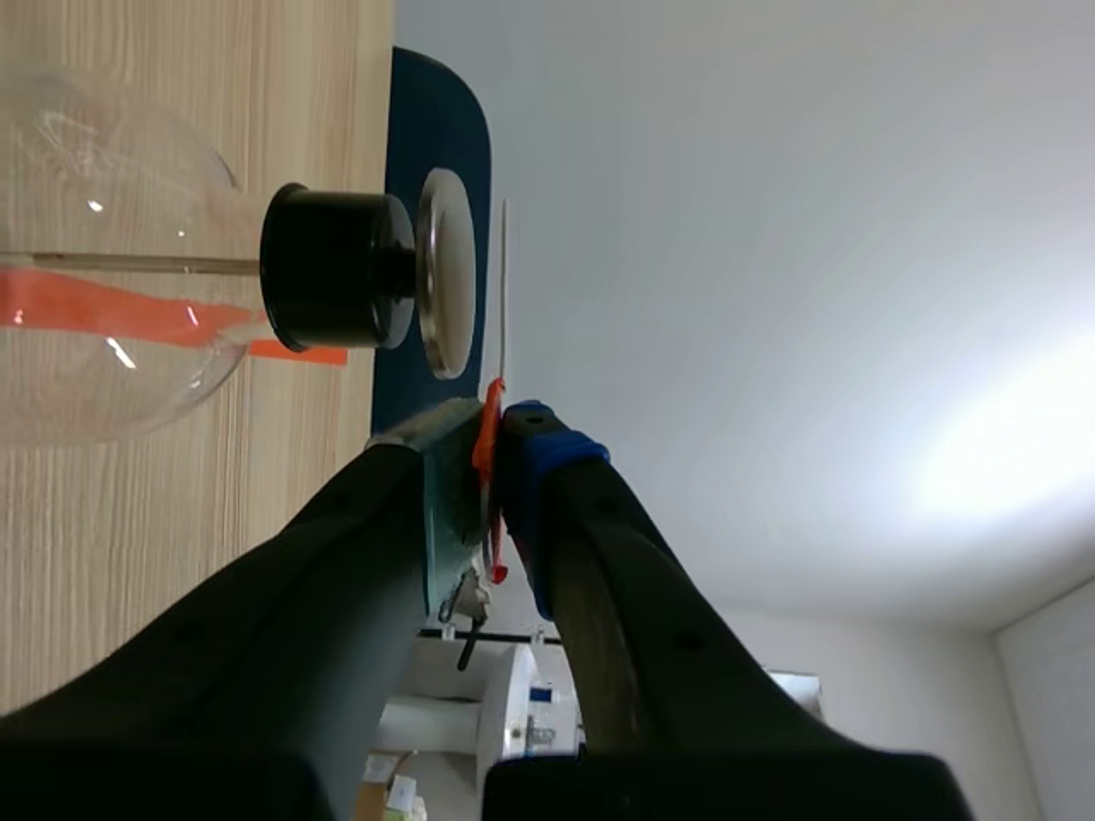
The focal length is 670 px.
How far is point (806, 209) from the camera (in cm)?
114.8
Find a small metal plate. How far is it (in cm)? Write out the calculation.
Location: (447, 231)
Endpoints: (445, 170), (445, 378)
Size in pixels = 378 - 170 = 208 px
Physical size ≈ 4.6 cm
Distance from the camera = focal length · physical size / size in pixels = 670 · 4.6 / 208 = 14.8 cm
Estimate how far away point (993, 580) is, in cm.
216.0
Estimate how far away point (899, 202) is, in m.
1.123
